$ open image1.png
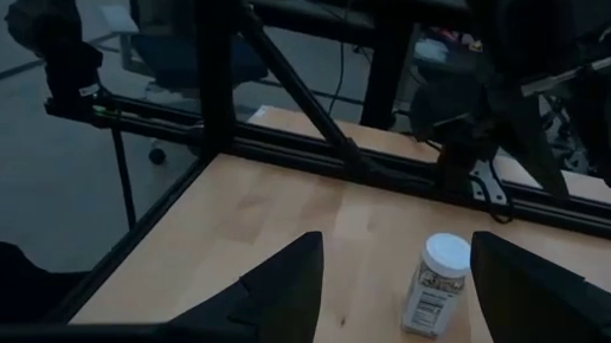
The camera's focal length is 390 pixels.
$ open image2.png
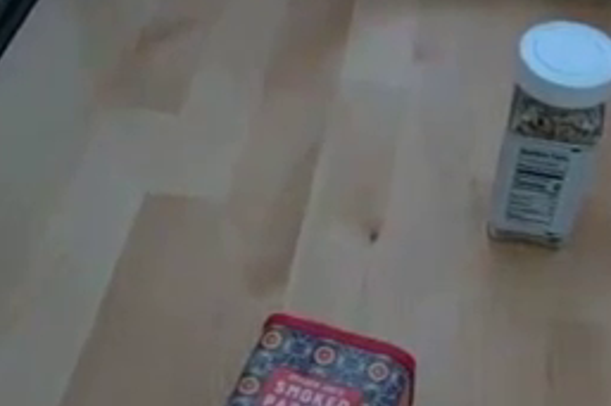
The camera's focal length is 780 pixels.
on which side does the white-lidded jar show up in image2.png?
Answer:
right
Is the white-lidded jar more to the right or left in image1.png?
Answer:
right
